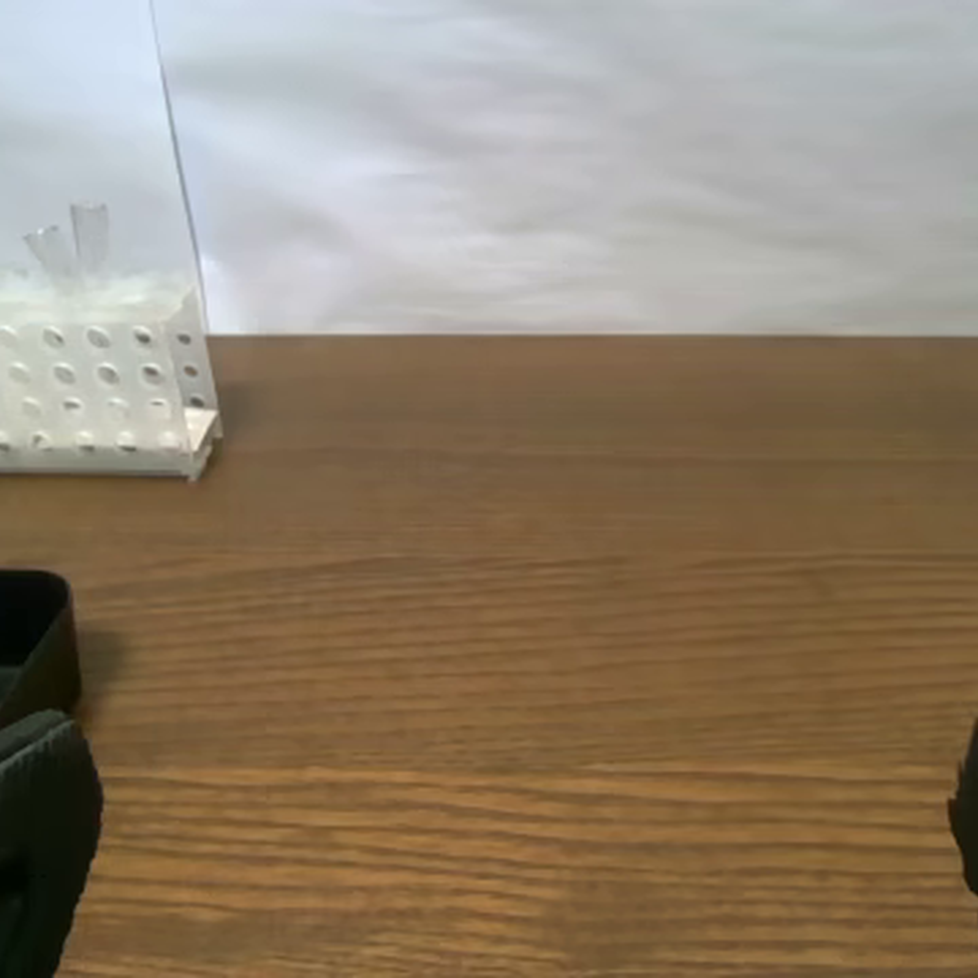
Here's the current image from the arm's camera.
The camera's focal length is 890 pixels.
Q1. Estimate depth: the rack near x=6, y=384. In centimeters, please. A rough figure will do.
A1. 45

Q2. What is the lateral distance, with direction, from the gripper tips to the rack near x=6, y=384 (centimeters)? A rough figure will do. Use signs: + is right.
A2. -27

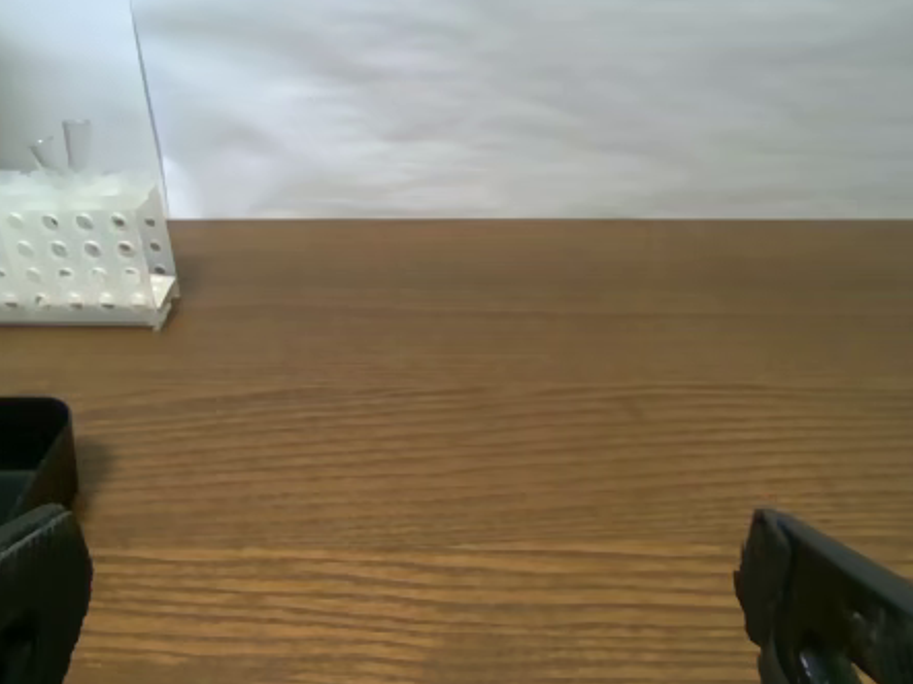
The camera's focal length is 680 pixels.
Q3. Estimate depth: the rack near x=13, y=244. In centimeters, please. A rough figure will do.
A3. 44

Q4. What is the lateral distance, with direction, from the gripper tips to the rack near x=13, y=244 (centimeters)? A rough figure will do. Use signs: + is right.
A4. -27

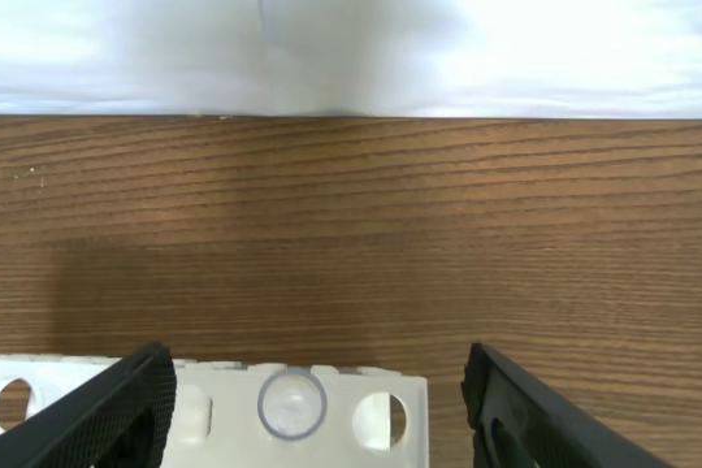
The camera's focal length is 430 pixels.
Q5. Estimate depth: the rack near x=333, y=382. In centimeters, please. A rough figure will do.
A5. 14

